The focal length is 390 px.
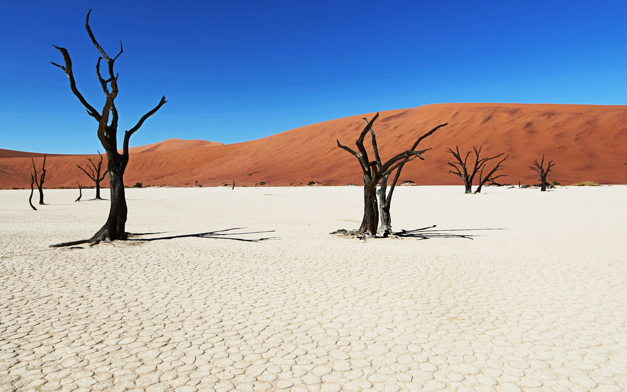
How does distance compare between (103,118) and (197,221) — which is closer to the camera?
(103,118)

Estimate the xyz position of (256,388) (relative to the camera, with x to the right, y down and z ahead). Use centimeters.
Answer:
(-46, 154, 312)

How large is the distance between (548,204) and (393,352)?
71.1ft

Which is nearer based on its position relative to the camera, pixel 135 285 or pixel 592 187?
pixel 135 285

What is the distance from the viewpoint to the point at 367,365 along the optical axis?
3.48 metres

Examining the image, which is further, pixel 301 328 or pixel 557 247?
pixel 557 247

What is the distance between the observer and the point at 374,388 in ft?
10.2

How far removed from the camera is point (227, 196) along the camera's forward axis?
1485 inches

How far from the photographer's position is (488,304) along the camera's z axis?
516cm

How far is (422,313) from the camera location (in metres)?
4.82

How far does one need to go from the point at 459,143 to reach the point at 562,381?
226 feet

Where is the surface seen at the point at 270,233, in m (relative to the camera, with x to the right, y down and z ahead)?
(-1.31, 1.16, 12.06)

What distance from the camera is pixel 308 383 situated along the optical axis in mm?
3189

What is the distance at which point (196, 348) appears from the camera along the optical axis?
12.6ft

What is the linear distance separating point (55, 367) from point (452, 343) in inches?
146

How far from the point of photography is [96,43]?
33.6ft

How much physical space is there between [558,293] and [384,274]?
8.39 feet

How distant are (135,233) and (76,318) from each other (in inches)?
316

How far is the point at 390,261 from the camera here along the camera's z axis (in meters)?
7.88

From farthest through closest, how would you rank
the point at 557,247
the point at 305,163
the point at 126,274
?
the point at 305,163 → the point at 557,247 → the point at 126,274

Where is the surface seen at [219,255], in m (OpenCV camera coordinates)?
(-2.06, 1.31, 8.60)

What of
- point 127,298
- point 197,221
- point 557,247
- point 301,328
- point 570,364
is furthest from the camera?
point 197,221

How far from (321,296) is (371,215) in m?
5.52
